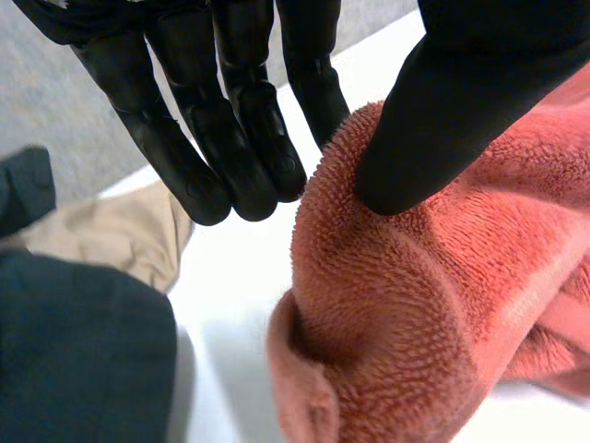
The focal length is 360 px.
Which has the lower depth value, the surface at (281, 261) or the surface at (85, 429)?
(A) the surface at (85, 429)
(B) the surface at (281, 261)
A
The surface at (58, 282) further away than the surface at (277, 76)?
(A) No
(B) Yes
A
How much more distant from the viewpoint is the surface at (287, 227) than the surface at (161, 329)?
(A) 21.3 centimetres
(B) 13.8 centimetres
B
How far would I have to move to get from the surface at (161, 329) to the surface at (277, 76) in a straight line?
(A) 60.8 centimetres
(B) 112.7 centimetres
A
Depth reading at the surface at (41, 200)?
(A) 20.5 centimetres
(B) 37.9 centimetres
B
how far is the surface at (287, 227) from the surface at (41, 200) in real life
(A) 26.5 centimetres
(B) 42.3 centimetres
A
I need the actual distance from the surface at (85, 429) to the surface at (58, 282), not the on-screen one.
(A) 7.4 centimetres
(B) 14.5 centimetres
A
